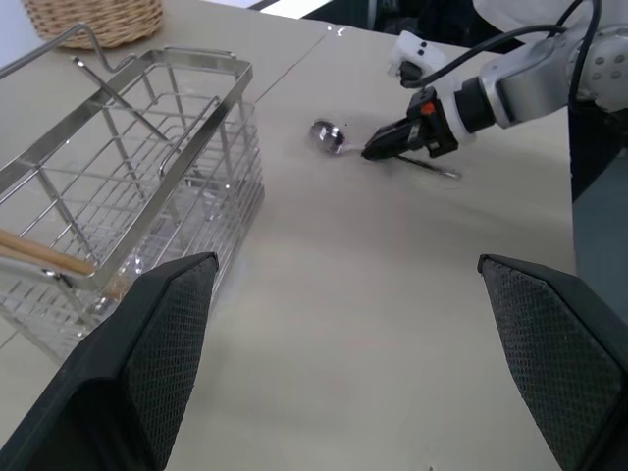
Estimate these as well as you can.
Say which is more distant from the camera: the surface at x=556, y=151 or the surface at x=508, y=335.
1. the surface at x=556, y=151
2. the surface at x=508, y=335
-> 1
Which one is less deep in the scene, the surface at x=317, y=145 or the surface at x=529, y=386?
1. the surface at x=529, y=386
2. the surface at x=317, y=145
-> 1
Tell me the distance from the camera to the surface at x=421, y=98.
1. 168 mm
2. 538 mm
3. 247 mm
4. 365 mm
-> 4
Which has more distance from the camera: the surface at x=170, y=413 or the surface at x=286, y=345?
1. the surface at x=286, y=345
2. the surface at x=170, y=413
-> 1
